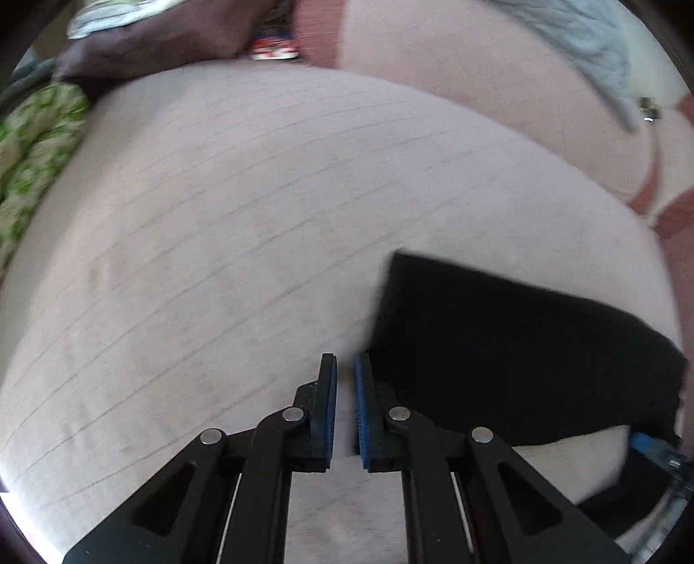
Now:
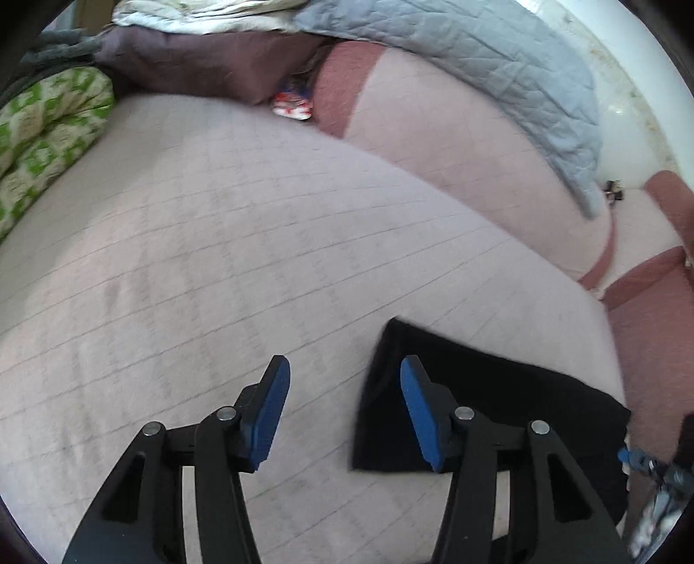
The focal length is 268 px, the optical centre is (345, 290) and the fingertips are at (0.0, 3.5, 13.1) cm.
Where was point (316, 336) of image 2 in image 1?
[304, 278]
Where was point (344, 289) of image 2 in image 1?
[340, 217]
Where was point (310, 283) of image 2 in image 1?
[295, 217]
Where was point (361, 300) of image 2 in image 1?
[363, 227]
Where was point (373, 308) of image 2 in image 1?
[380, 235]
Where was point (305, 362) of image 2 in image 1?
[289, 314]
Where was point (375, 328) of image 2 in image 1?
[382, 260]
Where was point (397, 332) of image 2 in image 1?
[407, 268]
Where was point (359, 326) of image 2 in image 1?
[361, 259]
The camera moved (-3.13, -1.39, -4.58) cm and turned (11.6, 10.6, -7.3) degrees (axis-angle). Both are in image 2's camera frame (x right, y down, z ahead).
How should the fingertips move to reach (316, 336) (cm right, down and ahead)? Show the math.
Match in image 1: (304, 278)
Lens distortion: small
With the camera's turn undone = (304, 278) rotated by (-11.6, -10.6, 7.3) degrees = (249, 325)
Shift in x = 249 - 316 = -67 px
Pixels from centre = 249 - 345 = -96 px
Depth = (focal length * move right - pixels from centre * move ahead) / shift = (268 * (-3.13) - (-96) * (-4.58)) / (-67) = (-838.84 - 439.68) / (-67) = -1278.52 / (-67) = 19.1 cm
Right of the camera = (x - centre x) * depth / focal length = (316 - 345) * 19.1 / 268 = -2.1 cm
Down from the camera = (y - centre y) * depth / focal length = (336 - 290) * 19.1 / 268 = 3.3 cm
From the fingertips = (right, down, depth) - fingertips = (-2.1, 3.3, 19.1) - (0.0, 3.5, 13.1) = (-2.1, -0.2, 6.0) cm
Between the fingers? no
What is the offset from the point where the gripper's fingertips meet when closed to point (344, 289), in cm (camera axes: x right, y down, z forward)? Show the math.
Match in image 1: (340, 217)
Lens distortion: small
With the camera's turn undone = (340, 217) rotated by (-11.6, -10.6, 7.3) degrees = (296, 269)
Shift in x = 296 - 344 = -48 px
Pixels from centre = 296 - 345 = -49 px
Depth = (focal length * move right - pixels from centre * move ahead) / shift = (268 * (-3.13) - (-49) * (-4.58)) / (-48) = (-838.84 - 224.42) / (-48) = -1063.26 / (-48) = 22.2 cm
Right of the camera = (x - centre x) * depth / focal length = (344 - 345) * 22.2 / 268 = -0.1 cm
Down from the camera = (y - centre y) * depth / focal length = (289 - 290) * 22.2 / 268 = -0.1 cm
From the fingertips = (right, down, depth) - fingertips = (-0.1, -0.1, 22.2) - (0.0, 3.5, 13.1) = (-0.1, -3.6, 9.1) cm
Between the fingers? no
